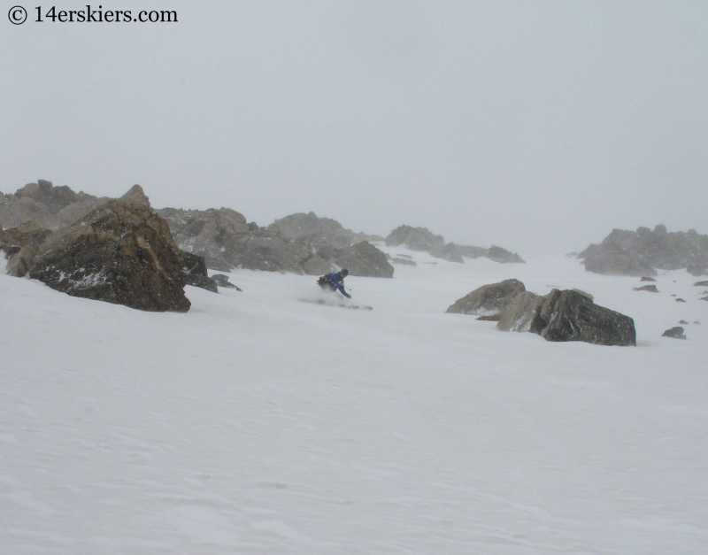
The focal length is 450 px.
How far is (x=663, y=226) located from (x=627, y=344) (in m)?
56.9

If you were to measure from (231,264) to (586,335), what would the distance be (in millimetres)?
22510

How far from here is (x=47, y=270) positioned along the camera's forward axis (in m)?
8.55

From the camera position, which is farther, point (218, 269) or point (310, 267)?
point (310, 267)

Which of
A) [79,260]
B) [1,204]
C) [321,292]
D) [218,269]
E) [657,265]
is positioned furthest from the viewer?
[657,265]

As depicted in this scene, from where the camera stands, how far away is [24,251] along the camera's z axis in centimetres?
933

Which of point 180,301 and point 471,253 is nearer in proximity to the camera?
point 180,301

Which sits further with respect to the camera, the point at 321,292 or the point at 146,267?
the point at 321,292

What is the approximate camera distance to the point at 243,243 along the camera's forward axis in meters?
31.2

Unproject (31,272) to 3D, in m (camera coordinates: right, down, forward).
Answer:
(-6.13, -0.10, 8.50)

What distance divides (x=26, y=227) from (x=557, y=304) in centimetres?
1786

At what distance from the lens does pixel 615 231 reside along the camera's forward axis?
195ft

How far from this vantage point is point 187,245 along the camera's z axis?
30.5 meters

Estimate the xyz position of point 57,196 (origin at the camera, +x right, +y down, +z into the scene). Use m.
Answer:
(-23.18, -6.36, 34.94)

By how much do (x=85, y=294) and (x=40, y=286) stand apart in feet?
2.41

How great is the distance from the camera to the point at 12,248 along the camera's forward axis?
1120 centimetres

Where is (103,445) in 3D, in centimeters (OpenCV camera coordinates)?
(-143, 96, 256)

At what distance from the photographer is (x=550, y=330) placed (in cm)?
1132

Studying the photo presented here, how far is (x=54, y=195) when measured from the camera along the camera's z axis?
1373 inches

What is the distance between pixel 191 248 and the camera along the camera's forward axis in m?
29.9

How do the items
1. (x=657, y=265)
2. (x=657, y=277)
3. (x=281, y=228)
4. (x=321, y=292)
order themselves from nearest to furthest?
1. (x=321, y=292)
2. (x=657, y=277)
3. (x=657, y=265)
4. (x=281, y=228)

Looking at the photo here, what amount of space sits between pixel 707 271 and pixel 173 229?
4923cm

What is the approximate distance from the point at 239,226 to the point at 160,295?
27.0m
